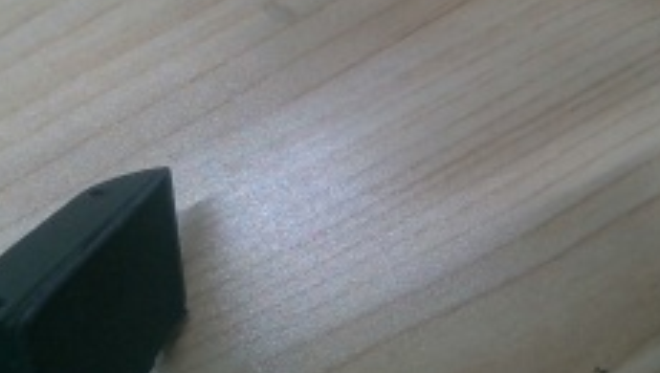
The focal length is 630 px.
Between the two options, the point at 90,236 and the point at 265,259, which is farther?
the point at 265,259

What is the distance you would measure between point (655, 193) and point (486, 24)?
0.141 ft

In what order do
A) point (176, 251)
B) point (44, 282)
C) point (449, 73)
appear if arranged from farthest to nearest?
point (449, 73)
point (176, 251)
point (44, 282)

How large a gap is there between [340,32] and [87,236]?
6.0cm

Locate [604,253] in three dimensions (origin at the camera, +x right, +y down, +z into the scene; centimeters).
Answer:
(4.6, 1.1, 10.2)

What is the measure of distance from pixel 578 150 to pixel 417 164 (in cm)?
2.9

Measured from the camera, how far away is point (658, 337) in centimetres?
9.9

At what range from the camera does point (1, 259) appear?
6.9cm

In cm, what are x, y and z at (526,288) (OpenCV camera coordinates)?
(3.3, 1.7, 10.1)

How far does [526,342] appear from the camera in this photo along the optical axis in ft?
0.33

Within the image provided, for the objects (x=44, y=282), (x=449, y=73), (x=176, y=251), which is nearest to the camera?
(x=44, y=282)

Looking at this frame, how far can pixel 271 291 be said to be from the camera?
0.10 meters

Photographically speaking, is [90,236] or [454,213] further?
[454,213]

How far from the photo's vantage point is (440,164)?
0.11m

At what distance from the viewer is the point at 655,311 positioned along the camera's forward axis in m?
0.10

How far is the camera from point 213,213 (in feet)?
0.35

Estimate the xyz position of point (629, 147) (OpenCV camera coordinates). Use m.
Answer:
(0.053, -0.007, 0.106)

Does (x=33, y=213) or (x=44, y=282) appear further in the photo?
(x=33, y=213)

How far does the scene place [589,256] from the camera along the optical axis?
0.10m

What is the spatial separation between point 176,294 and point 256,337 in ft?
0.05

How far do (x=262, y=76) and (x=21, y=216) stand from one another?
0.05 meters

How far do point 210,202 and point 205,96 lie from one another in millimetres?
19

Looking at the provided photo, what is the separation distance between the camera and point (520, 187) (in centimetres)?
10.5
